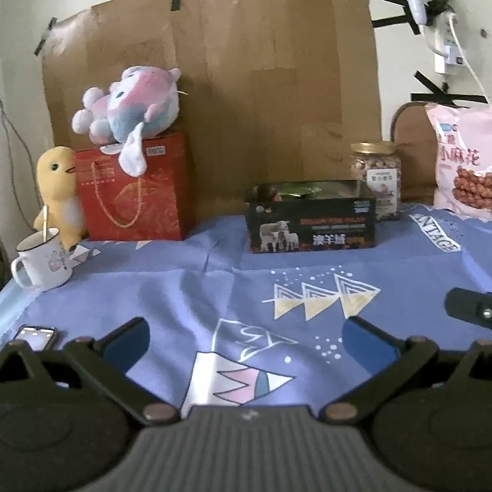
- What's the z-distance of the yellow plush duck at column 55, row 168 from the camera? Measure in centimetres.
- 52.1 centimetres
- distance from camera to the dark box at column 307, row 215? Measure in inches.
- 18.2 inches
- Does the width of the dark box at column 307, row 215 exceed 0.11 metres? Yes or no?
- Yes
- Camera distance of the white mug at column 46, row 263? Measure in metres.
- 0.434 metres
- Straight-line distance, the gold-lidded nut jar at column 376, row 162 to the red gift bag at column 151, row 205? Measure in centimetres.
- 43.3 centimetres
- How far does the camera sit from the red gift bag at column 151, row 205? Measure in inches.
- 21.7 inches
